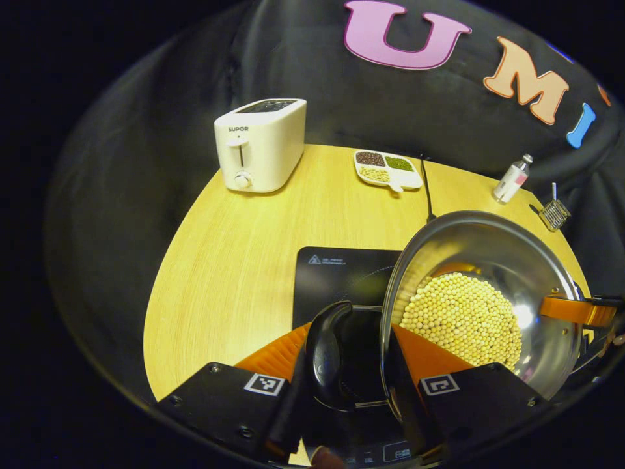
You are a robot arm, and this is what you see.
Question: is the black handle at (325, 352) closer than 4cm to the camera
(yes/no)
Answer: no

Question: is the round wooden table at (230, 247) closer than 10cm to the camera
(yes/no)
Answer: no

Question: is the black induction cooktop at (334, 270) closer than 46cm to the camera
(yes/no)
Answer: yes

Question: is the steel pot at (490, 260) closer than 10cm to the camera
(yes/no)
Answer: no

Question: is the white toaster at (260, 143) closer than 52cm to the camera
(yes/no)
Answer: yes

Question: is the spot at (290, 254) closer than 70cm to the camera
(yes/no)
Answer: yes

